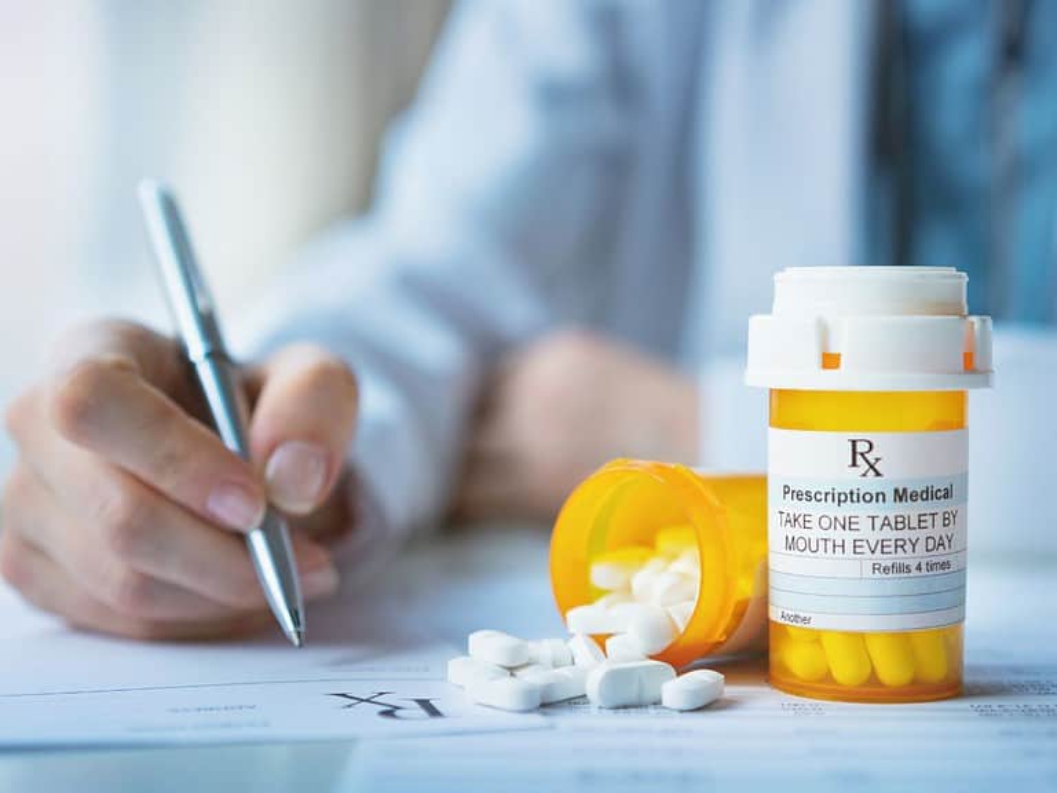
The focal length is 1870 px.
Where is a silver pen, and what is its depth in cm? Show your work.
Location: (218, 391)
Edges: (147, 181), (300, 643)
Apparent size = √((300 - 147)² + (643 - 181)²) = 487 px
Physical size ≈ 10.9 cm
Distance from the camera = focal length · physical size / apparent size = 1870 · 10.9 / 487 = 41.9 cm
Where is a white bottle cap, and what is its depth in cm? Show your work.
Location: (869, 331)
Edges: (750, 331), (990, 331)
Apparent size = 990 - 750 = 240 px
Physical size ≈ 4.4 cm
Distance from the camera = focal length · physical size / apparent size = 1870 · 4.4 / 240 = 34.3 cm
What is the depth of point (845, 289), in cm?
34.7
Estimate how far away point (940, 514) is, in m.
0.346
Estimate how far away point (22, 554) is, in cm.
42.2
